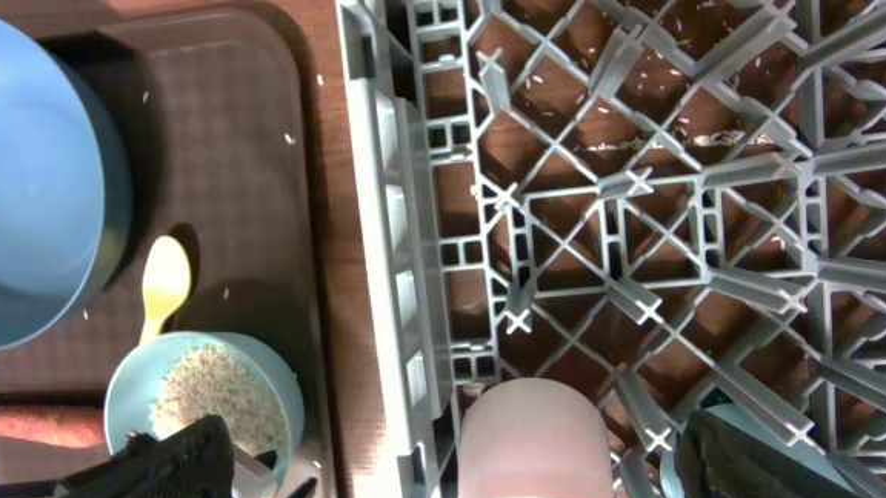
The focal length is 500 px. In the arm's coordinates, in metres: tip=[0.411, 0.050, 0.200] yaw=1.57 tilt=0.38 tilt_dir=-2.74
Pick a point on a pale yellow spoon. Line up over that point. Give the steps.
Pale yellow spoon: pixel (168, 266)
Where the gripper would land: (500, 309)
Error right in the image ≈ -0.212 m
Error up in the image ≈ 0.023 m
Image right, in the arm's axes = (cos(yaw), sin(yaw)) = (cos(1.57), sin(1.57)) = (0.001, 1.000)
Image up, in the arm's axes = (-sin(yaw), cos(yaw)) = (-1.000, 0.001)
Move = error right × image right + error up × image up = -0.212 × (0.001, 1.000) + 0.023 × (-1.000, 0.001) = (-0.023, -0.212) m
Goal = tip + move = (0.411, 0.050) + (-0.023, -0.212) = (0.388, -0.162) m
Distance to move = √((-0.023)² + (-0.212)²) = 0.213 m
Lined up already (within 0.02 m)? 0.213 ≥ 0.02, so no
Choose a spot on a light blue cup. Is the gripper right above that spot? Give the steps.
Light blue cup: pixel (148, 363)
Where the gripper would land: (500, 309)
Error right in the image ≈ -0.211 m
Error up in the image ≈ -0.035 m
Image right, in the arm's axes = (cos(yaw), sin(yaw)) = (cos(1.57), sin(1.57)) = (0.001, 1.000)
Image up, in the arm's axes = (-sin(yaw), cos(yaw)) = (-1.000, 0.001)
Move = error right × image right + error up × image up = -0.211 × (0.001, 1.000) + (-0.035) × (-1.000, 0.001) = (0.035, -0.211) m
Goal = tip + move = (0.411, 0.050) + (0.035, -0.211) = (0.446, -0.161) m
Distance to move = √(0.035² + (-0.211)²) = 0.214 m
Lined up (within 0.02 m)? 0.214 ≥ 0.02, so no
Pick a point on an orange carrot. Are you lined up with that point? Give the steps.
Orange carrot: pixel (59, 424)
Where the gripper would land: (500, 309)
Error right in the image ≈ -0.292 m
Error up in the image ≈ -0.083 m
Image right, in the arm's axes = (cos(yaw), sin(yaw)) = (cos(1.57), sin(1.57)) = (0.001, 1.000)
Image up, in the arm's axes = (-sin(yaw), cos(yaw)) = (-1.000, 0.001)
Move = error right × image right + error up × image up = -0.292 × (0.001, 1.000) + (-0.083) × (-1.000, 0.001) = (0.083, -0.292) m
Goal = tip + move = (0.411, 0.050) + (0.083, -0.292) = (0.494, -0.242) m
Distance to move = √(0.083² + (-0.292)²) = 0.304 m
Lined up (within 0.02 m)? 0.304 ≥ 0.02, so no
